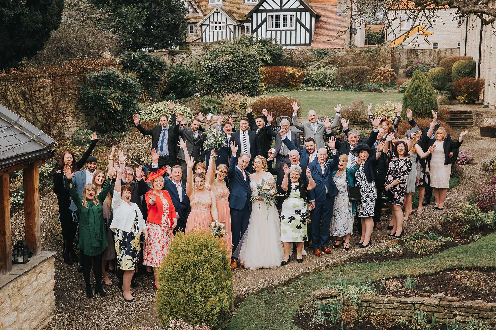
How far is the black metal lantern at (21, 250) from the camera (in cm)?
613.7
